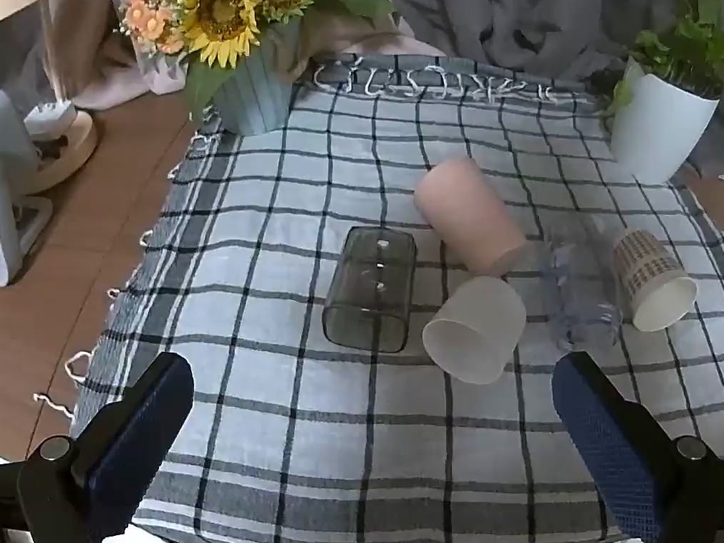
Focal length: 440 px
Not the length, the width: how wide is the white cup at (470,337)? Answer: About 8.2 cm
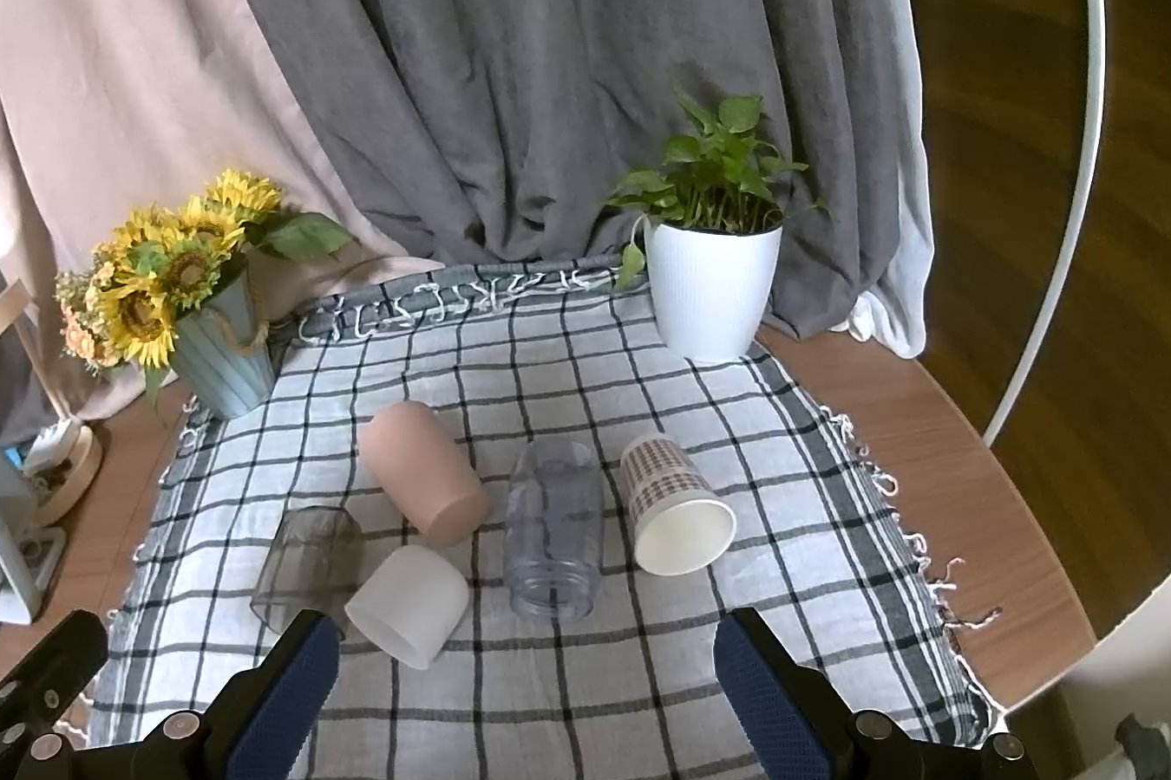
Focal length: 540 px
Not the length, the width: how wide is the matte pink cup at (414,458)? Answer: About 6.6 cm
